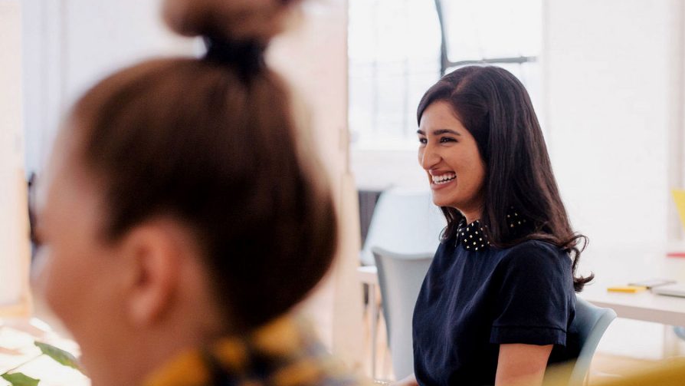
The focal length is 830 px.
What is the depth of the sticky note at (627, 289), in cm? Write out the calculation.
Endpoints: (606, 289), (647, 289)
Real size: about 12.3 cm
Apparent size = 647 - 606 = 41 px
Distance = focal length * real size / apparent size = 830 * 12.3 / 41 = 249.0 cm
